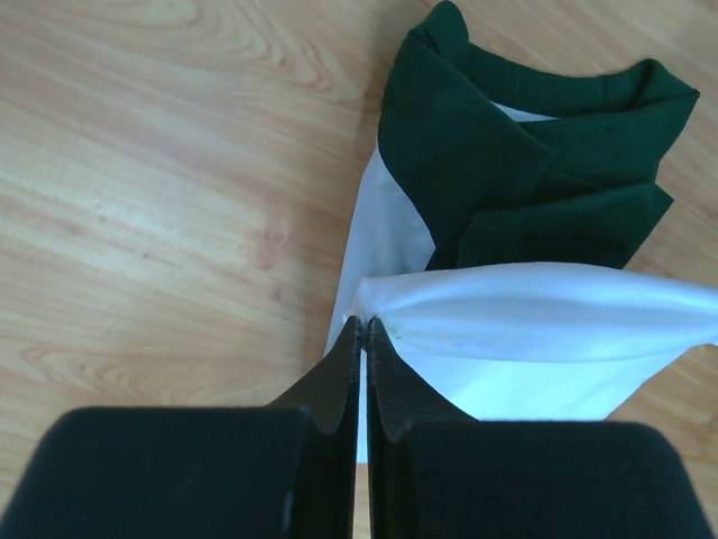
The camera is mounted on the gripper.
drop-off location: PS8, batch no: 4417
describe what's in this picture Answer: A dark gripper is at a partly folded white and dark green garment lying on a light wood-grain surface, with part of the white fabric lifted.
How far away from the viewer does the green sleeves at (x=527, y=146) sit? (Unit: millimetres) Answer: About 249mm from the camera.
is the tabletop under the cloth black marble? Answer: No, it's light wood grain.
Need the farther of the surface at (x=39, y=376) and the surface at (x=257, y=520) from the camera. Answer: My answer is the surface at (x=39, y=376).
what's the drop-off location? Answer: The drop-off location is PS8.
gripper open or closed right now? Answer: The gripper is closed, with its tips together.
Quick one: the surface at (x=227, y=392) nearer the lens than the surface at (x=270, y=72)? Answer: nope
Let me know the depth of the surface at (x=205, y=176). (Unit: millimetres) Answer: The depth is 237mm.
